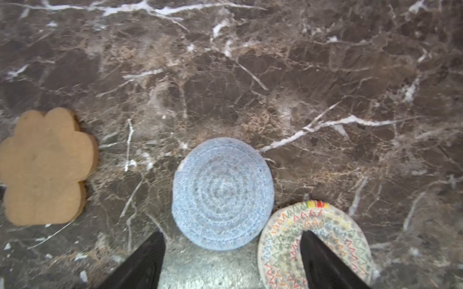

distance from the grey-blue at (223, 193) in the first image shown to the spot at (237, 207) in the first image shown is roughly 0.020 meters
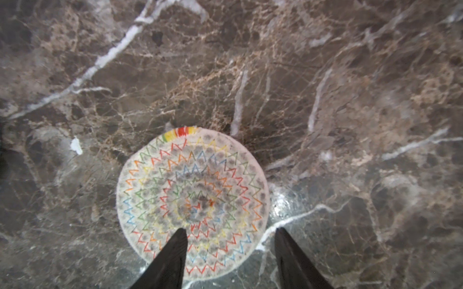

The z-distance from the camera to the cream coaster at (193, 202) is 0.116 meters.
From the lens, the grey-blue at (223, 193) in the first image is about 0.173 meters away.
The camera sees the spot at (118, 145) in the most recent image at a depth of 0.115 meters.
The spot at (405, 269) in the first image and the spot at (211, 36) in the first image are 0.302 meters apart.
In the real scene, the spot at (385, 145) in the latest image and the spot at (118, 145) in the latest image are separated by 0.188 meters, point to point.
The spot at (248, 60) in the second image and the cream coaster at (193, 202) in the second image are 0.099 meters apart.
